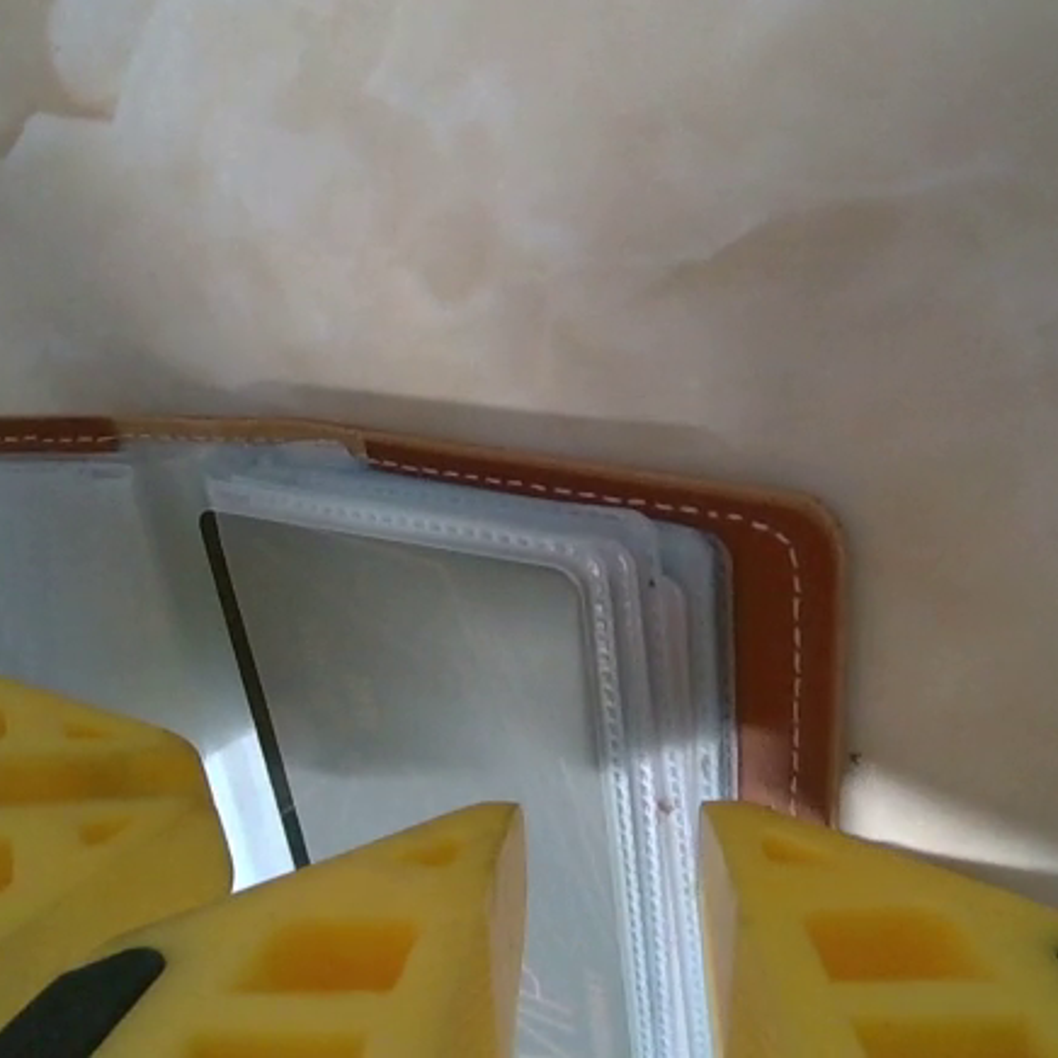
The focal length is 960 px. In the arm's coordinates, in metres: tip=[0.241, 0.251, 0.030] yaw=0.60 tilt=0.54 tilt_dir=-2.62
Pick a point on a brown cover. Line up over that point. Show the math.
Brown cover: at (777, 535)
Going straight down, the gripper lands at: (660, 787)
Gap right in the picture ≈ 0.008 m
Gap up in the picture ≈ 0.030 m
Picture right, in the arm's axes = (cos(yaw), sin(yaw)) = (cos(0.60), sin(0.60)) = (0.825, 0.565)
Picture up, in the arm's axes = (-sin(yaw), cos(yaw)) = (-0.565, 0.825)
Move = gap right * picture right + gap up * picture up = 0.008 * (0.825, 0.565) + 0.030 * (-0.565, 0.825) = (-0.010, 0.029) m
Goal = tip + move = (0.241, 0.251) + (-0.010, 0.029) = (0.231, 0.280) m
Length of the move = sqrt((-0.010)^2 + 0.029^2) = 0.031 m
Already lined up (within 0.02 m)? 0.031 >= 0.02, so no
